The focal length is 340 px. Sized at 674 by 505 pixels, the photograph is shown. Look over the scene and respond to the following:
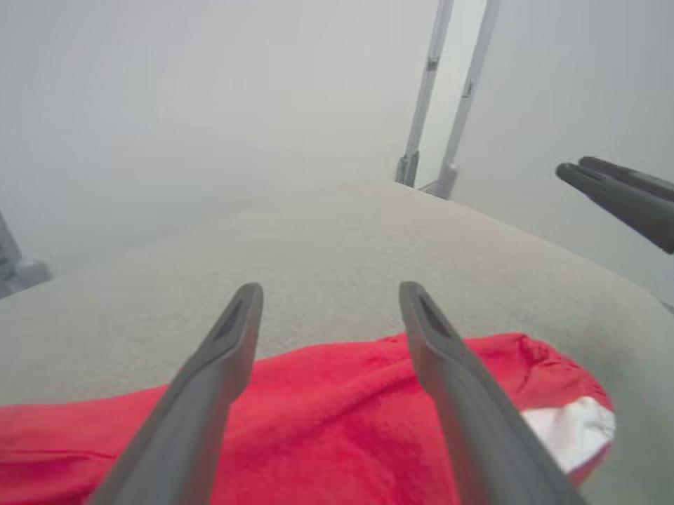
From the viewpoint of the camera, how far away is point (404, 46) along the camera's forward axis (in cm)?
87.9

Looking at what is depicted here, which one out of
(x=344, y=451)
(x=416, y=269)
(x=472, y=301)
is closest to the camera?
(x=344, y=451)

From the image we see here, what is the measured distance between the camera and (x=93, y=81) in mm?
475

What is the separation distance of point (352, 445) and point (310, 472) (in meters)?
0.03

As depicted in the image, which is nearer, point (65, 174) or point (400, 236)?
point (400, 236)

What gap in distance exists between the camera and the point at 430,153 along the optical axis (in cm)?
102.3

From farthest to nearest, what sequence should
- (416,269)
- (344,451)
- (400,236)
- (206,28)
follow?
(206,28) > (400,236) > (416,269) > (344,451)

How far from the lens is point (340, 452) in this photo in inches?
7.69

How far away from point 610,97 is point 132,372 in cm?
93.5

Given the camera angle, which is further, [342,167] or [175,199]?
[342,167]

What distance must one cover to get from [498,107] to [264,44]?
0.57m

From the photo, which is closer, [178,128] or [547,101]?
[178,128]

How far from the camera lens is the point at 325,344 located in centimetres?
25.3

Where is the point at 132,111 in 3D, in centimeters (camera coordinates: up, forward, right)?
(21.5, 52.7, -31.1)

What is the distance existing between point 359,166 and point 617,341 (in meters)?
0.76

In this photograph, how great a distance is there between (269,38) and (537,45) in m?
0.58

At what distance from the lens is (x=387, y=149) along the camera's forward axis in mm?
1031

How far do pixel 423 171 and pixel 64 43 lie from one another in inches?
34.40

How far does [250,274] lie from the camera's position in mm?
338

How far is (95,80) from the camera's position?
476 mm

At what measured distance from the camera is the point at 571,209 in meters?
0.81

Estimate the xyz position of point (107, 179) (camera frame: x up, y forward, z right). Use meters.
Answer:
(0.117, 0.547, -0.365)

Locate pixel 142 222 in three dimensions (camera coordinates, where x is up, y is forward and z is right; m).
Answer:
(0.053, 0.621, -0.351)
